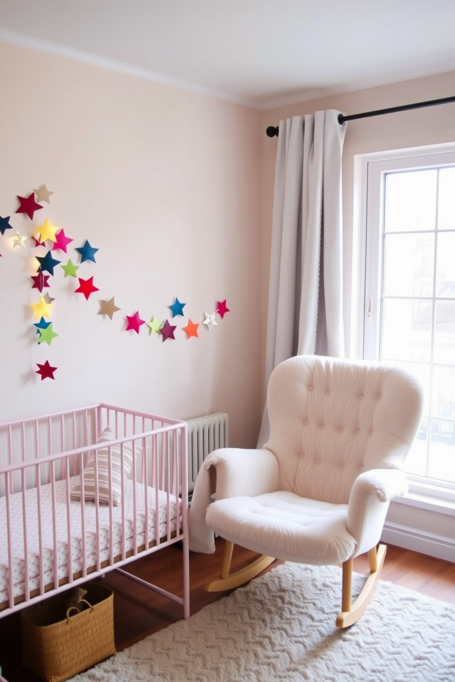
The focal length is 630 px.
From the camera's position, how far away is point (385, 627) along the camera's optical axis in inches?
95.5

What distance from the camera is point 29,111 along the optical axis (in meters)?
2.54

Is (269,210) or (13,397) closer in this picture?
(13,397)

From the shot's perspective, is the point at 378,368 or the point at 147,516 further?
the point at 378,368

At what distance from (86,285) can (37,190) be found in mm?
455

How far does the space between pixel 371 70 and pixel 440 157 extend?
543 millimetres

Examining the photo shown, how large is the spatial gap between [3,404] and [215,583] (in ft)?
3.73

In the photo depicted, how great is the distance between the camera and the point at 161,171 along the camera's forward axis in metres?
3.11

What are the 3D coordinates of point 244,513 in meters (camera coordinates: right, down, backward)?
(0.06, 0.67, -2.43)

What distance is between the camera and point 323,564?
2.20 meters

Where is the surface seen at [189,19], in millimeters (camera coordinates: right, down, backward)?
(-145, -1220, -2373)

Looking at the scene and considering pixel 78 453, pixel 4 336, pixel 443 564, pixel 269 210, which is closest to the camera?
pixel 78 453

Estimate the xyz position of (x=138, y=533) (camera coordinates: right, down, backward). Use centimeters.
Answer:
(-33, 72, -235)

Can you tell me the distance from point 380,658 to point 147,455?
4.50ft

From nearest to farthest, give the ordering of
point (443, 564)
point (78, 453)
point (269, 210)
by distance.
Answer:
point (78, 453), point (443, 564), point (269, 210)

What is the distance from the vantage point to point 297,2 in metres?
2.23

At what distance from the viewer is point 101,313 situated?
113 inches

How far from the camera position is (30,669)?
215 cm

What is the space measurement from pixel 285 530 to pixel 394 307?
1529 millimetres

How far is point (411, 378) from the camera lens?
8.66 feet

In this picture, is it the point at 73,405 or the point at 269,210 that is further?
the point at 269,210

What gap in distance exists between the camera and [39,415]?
2.63m

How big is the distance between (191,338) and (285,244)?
0.72m
